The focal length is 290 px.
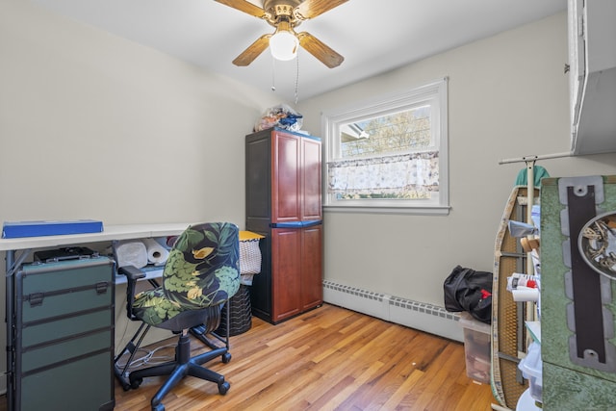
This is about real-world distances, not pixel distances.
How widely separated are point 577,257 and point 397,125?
2.53 m

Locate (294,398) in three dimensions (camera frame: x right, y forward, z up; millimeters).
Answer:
(-81, 1668, -1121)

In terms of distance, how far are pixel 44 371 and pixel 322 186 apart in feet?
8.62

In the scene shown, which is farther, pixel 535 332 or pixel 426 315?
pixel 426 315

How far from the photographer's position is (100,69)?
211cm

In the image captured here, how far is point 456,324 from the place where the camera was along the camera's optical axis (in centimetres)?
233

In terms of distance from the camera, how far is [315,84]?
3082 millimetres

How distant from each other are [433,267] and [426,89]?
1.56 m

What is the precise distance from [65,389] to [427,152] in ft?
9.38

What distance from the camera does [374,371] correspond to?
1954mm

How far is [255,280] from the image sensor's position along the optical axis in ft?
9.52

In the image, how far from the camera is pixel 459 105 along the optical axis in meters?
2.37

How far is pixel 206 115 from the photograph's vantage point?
274 centimetres

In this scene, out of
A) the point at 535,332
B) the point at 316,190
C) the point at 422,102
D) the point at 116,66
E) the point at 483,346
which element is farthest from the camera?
the point at 316,190

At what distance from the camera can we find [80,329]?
1438 millimetres

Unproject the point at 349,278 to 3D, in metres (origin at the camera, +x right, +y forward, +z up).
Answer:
(0.45, 3.08, -0.78)

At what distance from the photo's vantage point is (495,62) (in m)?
2.21

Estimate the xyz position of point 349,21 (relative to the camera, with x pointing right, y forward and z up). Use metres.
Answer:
(0.29, 2.03, 1.30)

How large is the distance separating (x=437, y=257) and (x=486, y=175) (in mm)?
774

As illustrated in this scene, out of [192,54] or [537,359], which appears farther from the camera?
[192,54]

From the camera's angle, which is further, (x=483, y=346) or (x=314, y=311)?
(x=314, y=311)

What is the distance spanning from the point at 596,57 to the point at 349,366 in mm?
2043

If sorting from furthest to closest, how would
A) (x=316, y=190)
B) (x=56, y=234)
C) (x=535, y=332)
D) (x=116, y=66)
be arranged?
(x=316, y=190), (x=116, y=66), (x=56, y=234), (x=535, y=332)
